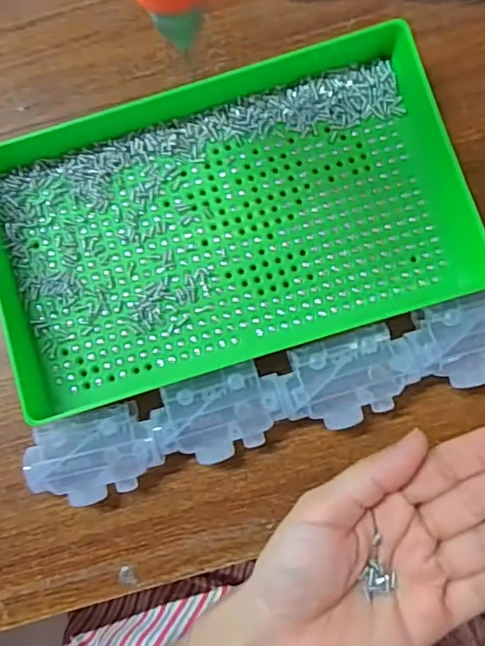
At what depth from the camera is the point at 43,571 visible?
294 mm

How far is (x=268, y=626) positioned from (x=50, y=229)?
230 millimetres

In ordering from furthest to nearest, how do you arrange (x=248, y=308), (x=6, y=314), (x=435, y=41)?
(x=435, y=41), (x=248, y=308), (x=6, y=314)

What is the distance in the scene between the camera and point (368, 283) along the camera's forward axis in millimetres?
303

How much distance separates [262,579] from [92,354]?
142mm

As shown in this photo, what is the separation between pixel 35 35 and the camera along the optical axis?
1.070ft

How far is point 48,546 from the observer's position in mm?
295

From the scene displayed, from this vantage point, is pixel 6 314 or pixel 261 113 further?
pixel 261 113

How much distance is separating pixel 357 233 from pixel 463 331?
2.95 inches

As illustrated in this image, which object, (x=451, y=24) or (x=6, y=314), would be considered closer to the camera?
(x=6, y=314)

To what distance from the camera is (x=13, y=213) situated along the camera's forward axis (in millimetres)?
298

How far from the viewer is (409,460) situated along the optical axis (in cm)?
25.9

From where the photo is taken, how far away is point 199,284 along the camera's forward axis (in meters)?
0.300

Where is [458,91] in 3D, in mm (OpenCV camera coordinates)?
(125, -135, 328)

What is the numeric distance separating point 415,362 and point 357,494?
0.074m

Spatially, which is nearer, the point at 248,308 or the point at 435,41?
the point at 248,308

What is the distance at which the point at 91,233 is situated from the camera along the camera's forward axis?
302 mm

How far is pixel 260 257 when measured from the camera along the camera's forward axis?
30.3cm

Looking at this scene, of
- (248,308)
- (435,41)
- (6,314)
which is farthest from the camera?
(435,41)

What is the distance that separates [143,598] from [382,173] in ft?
1.007

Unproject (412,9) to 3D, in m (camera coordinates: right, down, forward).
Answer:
(0.100, -0.186, 0.333)

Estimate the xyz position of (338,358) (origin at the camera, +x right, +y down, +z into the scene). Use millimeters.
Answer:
(48, 18, 284)

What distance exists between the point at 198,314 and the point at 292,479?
0.104 meters
